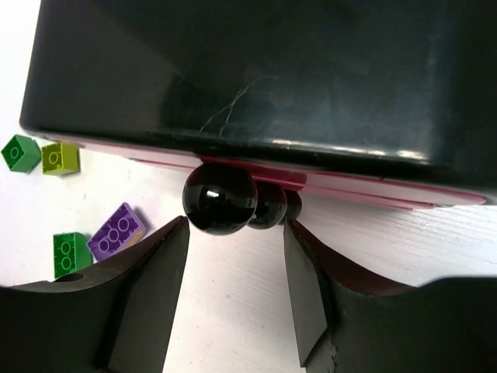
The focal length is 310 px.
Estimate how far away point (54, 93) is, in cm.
11.3
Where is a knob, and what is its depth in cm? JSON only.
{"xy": [220, 193], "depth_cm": 11.1}
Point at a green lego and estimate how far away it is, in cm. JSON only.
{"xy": [21, 155], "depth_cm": 35.7}
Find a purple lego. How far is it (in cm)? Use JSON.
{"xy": [123, 229], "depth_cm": 29.8}
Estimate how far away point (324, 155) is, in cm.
8.1
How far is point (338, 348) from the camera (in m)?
0.065
